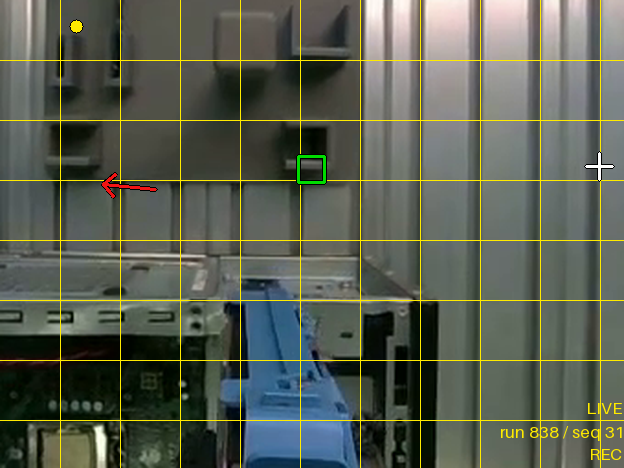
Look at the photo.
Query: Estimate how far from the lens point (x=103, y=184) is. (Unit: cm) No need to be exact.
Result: ~47 cm
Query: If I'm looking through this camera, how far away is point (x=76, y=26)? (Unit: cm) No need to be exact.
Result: ~46 cm
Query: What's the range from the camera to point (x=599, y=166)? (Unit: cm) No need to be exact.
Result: ~51 cm
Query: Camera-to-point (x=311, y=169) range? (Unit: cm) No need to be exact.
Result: ~48 cm
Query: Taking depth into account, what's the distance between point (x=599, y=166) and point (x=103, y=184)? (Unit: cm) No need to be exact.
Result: ~33 cm
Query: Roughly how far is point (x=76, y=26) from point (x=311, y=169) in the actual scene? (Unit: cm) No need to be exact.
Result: ~18 cm
